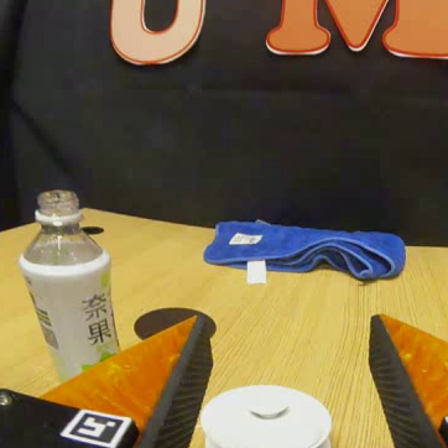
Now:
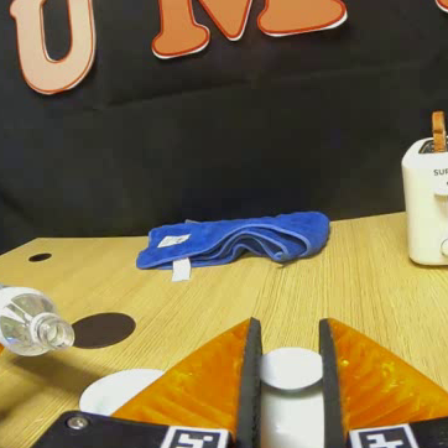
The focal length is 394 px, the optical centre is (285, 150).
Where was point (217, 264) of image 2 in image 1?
[294, 271]
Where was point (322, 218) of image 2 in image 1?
[399, 242]
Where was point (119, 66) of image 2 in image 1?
[220, 51]
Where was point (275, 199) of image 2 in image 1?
[346, 214]
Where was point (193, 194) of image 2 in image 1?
[264, 195]
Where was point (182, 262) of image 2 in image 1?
[257, 264]
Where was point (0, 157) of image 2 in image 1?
[64, 119]
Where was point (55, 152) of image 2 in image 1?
[129, 126]
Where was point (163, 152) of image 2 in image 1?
[252, 148]
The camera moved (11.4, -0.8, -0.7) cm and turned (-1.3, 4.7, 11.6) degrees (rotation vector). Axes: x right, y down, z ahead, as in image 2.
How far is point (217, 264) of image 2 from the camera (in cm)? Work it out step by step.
Same point in image 1: (294, 271)
Lens distortion: too large to triangulate
Depth by eye ≈ 60.2 cm
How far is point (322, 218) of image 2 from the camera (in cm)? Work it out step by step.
Same point in image 1: (399, 242)
Lens distortion: too large to triangulate
Depth by eye ≈ 69.3 cm
